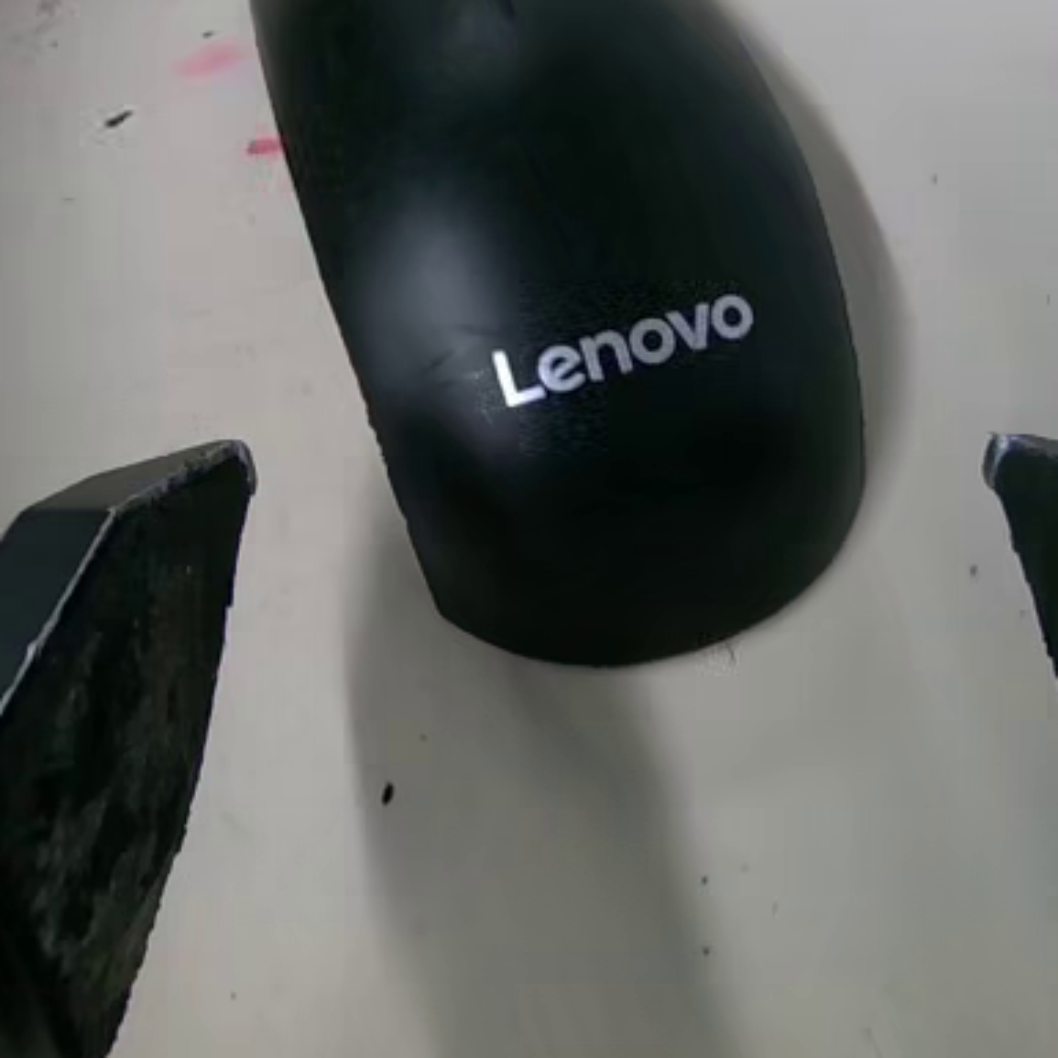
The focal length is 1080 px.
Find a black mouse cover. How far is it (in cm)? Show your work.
Location: (564, 221)
Opposite edges: (345, 337), (809, 181)
Apparent size = √((809 - 345)² + (337 - 181)²) = 490 px
Real size ≈ 5.1 cm
Depth = focal length · real size / apparent size = 1080 · 5.1 / 490 = 11.2 cm
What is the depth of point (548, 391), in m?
0.101
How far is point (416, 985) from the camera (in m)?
0.099
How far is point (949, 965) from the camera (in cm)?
9.7
